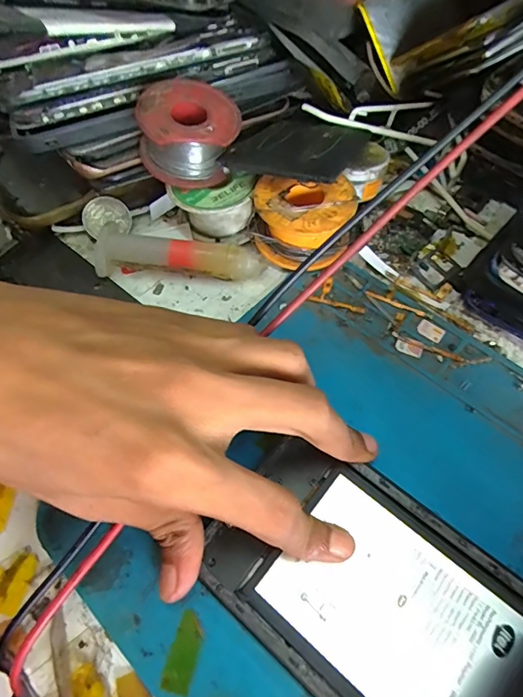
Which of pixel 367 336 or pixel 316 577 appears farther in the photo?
pixel 367 336

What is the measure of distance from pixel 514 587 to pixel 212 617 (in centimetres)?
10.9

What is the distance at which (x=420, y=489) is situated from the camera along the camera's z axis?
185mm

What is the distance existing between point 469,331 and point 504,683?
0.144 meters

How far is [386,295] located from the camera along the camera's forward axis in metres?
0.233

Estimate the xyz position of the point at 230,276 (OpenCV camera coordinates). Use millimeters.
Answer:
(-17, -39, 238)

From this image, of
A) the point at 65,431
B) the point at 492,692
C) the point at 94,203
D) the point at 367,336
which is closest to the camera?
the point at 65,431

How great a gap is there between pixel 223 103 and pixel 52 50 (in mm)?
110

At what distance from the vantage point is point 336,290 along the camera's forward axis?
0.775ft

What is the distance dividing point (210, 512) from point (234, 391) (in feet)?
0.117

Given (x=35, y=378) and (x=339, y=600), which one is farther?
(x=339, y=600)

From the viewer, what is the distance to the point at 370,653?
0.148 m

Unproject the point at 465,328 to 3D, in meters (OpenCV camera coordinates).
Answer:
(0.103, -0.010, 0.225)

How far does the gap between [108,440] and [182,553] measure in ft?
0.204

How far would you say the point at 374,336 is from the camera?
221 mm

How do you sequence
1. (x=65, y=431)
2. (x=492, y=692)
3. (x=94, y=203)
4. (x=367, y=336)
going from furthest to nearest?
(x=94, y=203) → (x=367, y=336) → (x=492, y=692) → (x=65, y=431)

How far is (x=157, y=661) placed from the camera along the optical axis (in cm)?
15.5

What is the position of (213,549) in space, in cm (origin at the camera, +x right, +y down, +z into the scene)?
(-1.8, 7.5, 16.6)

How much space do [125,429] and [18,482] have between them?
4.4 cm

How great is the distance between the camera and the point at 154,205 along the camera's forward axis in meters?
0.258

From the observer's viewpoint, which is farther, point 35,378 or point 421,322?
point 421,322

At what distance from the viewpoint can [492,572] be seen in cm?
16.0

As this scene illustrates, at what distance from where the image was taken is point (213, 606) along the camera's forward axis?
0.162 meters
